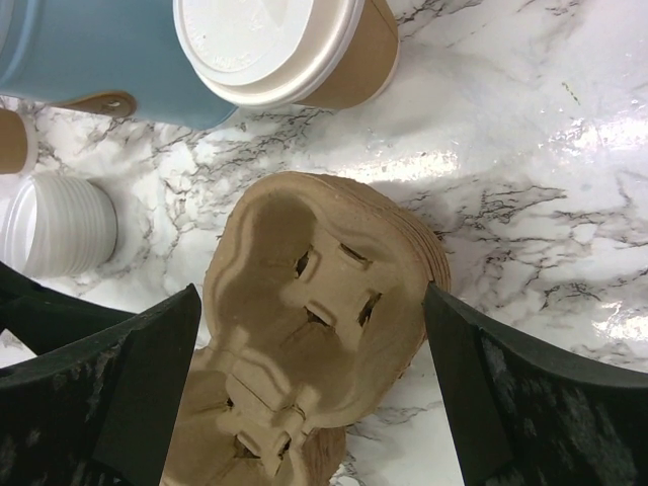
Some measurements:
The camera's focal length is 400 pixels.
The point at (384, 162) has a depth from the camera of 23.9 centimeters.
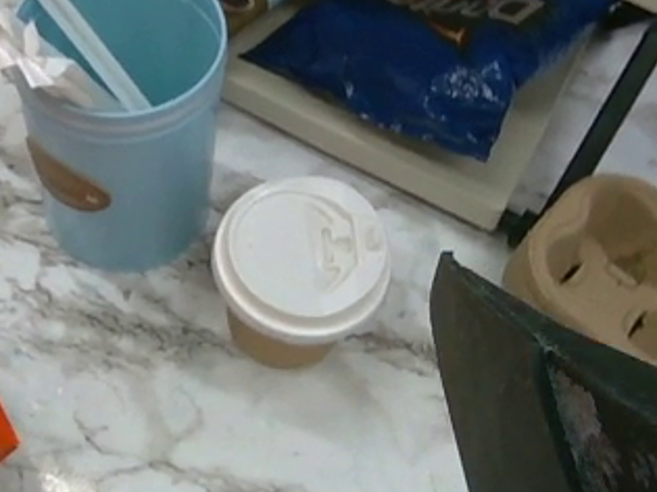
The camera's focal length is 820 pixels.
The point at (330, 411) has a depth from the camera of 47.3 centimeters.
